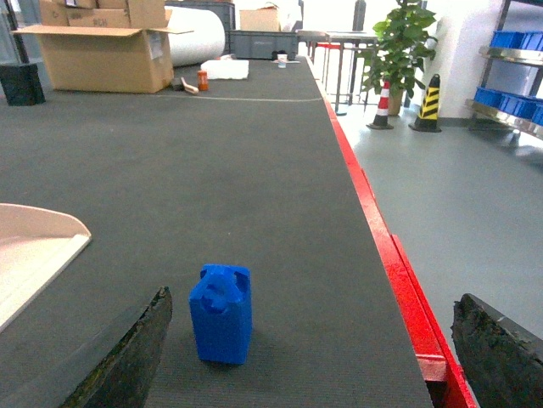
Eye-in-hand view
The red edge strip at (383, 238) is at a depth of 521 millimetres.
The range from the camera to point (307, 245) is 495 millimetres.
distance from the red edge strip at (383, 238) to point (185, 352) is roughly 331 millimetres
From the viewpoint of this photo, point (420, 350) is 334 millimetres away.
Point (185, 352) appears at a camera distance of 328 millimetres.
